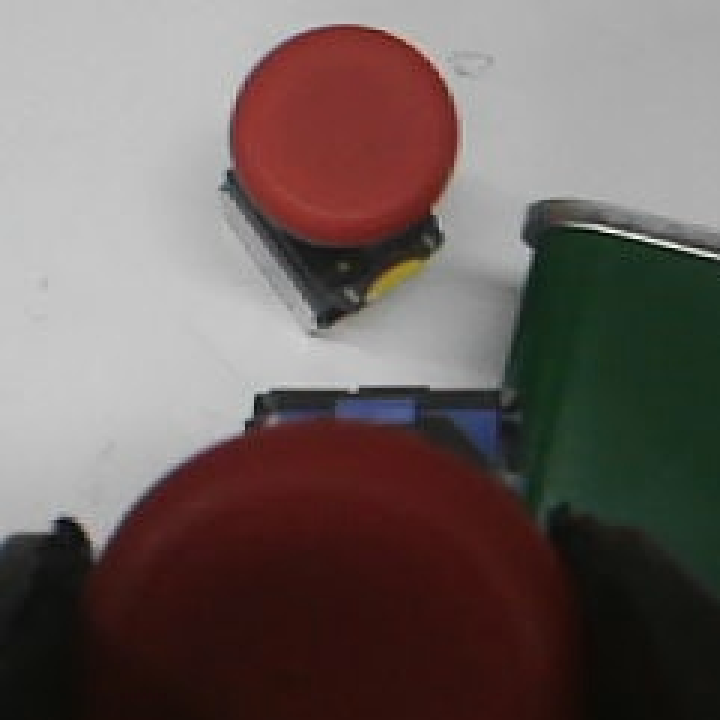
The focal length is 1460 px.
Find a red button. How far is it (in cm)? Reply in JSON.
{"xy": [342, 118], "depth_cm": 24.2}
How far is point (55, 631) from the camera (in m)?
0.111
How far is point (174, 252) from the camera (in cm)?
31.2
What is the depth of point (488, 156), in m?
0.319
